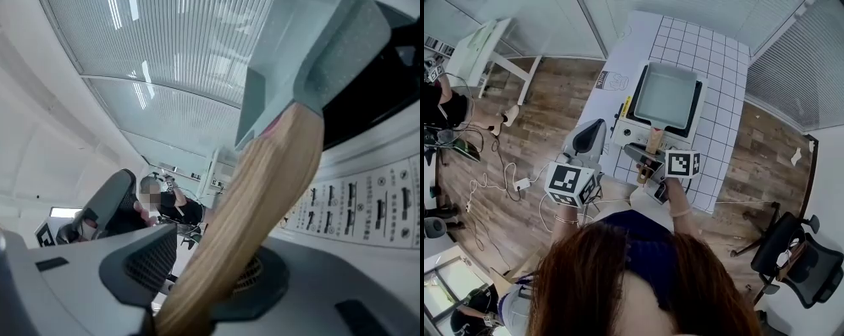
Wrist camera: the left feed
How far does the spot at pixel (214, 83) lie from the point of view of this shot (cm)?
72.8 cm
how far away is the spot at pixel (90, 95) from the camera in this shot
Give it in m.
0.956 m
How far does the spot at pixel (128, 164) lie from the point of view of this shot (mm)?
3431 mm
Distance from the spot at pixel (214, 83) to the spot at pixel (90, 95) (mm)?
1407 mm
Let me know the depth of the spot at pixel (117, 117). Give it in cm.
140.6 cm
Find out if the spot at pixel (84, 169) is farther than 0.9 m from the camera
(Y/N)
Y
